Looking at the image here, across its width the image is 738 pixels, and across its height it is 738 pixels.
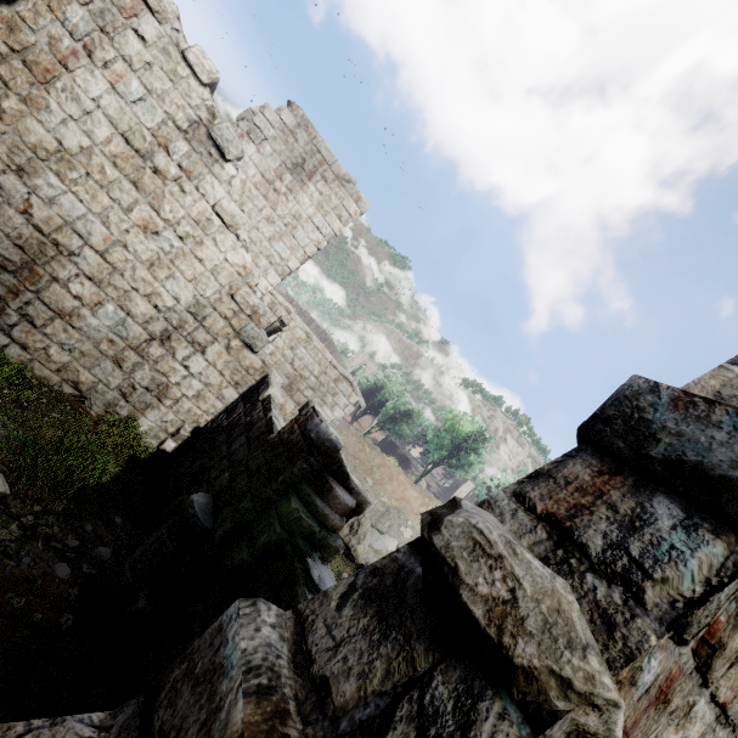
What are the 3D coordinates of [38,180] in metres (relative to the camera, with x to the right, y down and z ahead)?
(-6.18, -3.53, 7.24)

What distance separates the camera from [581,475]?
174 cm

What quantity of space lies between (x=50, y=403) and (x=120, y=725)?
8555mm

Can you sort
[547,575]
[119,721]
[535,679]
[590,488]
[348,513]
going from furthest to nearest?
[348,513]
[590,488]
[119,721]
[547,575]
[535,679]

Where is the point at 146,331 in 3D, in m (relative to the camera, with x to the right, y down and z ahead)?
(-4.93, -0.84, 8.64)

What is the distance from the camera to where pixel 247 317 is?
9379 millimetres

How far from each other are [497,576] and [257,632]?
0.83m

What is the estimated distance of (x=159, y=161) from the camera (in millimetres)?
7844

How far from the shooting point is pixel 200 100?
782 cm

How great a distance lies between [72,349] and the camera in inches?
323

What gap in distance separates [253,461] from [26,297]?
19.6 ft

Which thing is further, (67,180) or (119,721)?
(67,180)

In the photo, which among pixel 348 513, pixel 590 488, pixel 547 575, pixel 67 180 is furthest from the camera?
pixel 67 180

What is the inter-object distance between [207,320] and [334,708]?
8927mm

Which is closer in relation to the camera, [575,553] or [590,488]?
[575,553]

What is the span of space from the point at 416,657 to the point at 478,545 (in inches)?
16.1

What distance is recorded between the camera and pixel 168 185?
801 centimetres

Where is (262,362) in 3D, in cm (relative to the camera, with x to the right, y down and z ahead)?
(-270, -16, 983)

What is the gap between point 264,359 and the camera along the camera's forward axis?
32.2 feet

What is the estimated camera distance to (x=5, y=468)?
19.0 ft

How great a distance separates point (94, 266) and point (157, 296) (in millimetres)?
1234

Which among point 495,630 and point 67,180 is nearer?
point 495,630

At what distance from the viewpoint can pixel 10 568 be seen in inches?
185
